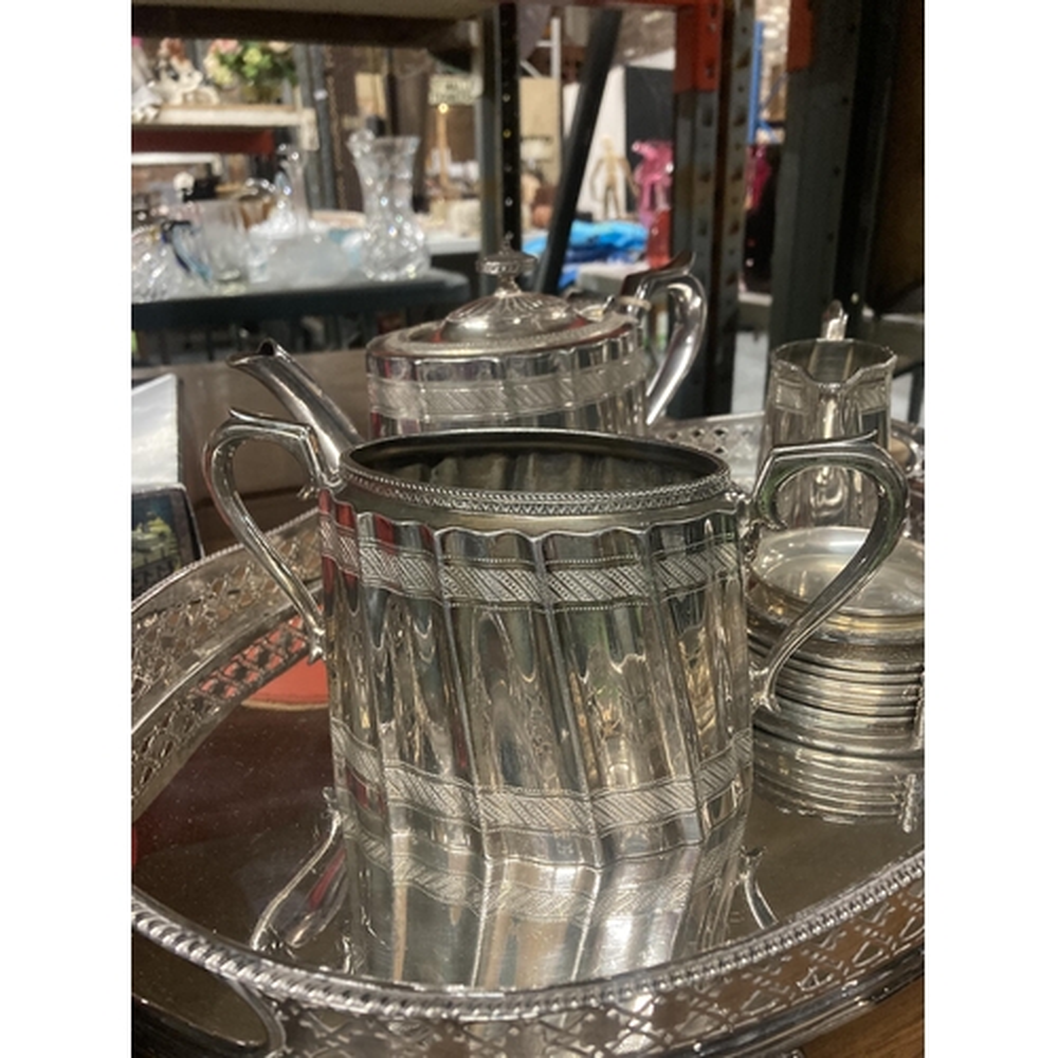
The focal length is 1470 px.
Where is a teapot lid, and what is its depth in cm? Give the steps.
Position in the image: (508, 307)
Edges: (445, 318), (568, 301)
Apparent span = sqrt((568 - 445)^2 + (318 - 301)^2) = 124 px
Physical span ≈ 5.4 cm
Depth = focal length * physical span / apparent span = 1470 * 5.4 / 124 = 64.0 cm
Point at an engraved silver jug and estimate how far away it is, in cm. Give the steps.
Position in the image: (542, 633)
Edges: (301, 614), (803, 640)
Apparent span = sqrt((803 - 301)^2 + (640 - 614)^2) = 503 px
Physical span ≈ 16.0 cm
Depth = focal length * physical span / apparent span = 1470 * 16.0 / 503 = 46.8 cm
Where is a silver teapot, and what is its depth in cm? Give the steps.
Position in the image: (519, 360)
Edges: (240, 369), (701, 335)
Apparent span = sqrt((701 - 240)^2 + (369 - 335)^2) = 462 px
Physical span ≈ 19.6 cm
Depth = focal length * physical span / apparent span = 1470 * 19.6 / 462 = 62.4 cm
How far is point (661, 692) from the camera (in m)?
0.463
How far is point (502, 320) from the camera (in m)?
0.636
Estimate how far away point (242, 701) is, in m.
0.585
